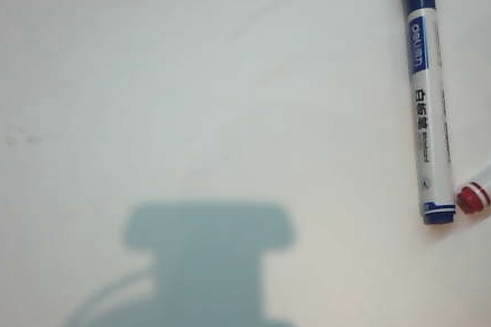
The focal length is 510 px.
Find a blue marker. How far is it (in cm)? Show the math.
Position in the image: (426, 87)
Edges: (411, 94), (443, 92)
Size in the image = √((443 − 411)² + (94 − 92)²) = 32 px
Physical size ≈ 1.6 cm
Depth = focal length × physical size / size in the image = 510 × 1.6 / 32 = 25.5 cm
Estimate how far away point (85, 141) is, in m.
0.28
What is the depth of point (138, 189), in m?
0.28
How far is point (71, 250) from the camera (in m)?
0.28
